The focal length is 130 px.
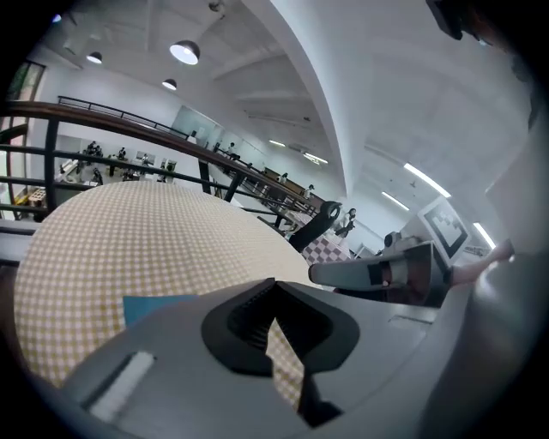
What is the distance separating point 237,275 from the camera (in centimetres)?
35.6

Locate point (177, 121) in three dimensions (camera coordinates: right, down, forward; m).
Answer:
(-4.453, -4.466, 4.363)

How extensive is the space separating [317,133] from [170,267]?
5848mm

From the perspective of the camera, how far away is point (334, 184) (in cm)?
604.6

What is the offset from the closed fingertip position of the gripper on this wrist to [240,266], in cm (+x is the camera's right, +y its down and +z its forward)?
(-11.6, 10.8, 29.1)

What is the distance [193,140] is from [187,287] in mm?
6731

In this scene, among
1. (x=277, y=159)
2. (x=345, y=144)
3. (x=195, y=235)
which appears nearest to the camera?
(x=195, y=235)

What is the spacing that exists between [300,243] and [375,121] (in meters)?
3.745

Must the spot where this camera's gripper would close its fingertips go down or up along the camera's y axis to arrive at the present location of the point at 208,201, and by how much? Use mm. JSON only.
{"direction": "up", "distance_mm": 138}

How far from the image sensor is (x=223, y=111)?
5229 mm

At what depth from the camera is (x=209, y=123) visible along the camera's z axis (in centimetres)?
558.4

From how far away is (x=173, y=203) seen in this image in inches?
18.64

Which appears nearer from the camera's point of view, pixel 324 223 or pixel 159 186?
pixel 159 186

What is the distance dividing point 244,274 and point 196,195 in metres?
0.537

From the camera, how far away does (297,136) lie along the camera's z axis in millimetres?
5927

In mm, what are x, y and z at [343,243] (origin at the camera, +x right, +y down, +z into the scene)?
(1058, 410, 1799)

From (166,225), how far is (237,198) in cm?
467.6

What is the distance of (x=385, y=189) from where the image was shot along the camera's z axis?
15.997 ft

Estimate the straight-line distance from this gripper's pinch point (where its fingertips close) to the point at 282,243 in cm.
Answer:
63.6

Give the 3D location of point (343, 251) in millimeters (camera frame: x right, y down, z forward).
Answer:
(843, 420, 1422)

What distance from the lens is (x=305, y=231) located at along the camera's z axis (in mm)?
1257

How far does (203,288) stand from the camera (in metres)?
0.262

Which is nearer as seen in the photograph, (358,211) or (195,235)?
(195,235)

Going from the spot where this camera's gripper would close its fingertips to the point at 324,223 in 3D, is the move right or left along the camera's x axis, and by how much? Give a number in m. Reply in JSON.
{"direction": "right", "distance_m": 0.423}

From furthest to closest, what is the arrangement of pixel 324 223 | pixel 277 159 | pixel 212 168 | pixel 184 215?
pixel 277 159 → pixel 212 168 → pixel 324 223 → pixel 184 215

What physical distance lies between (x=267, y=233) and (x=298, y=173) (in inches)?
261.65

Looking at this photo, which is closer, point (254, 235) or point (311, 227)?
point (254, 235)
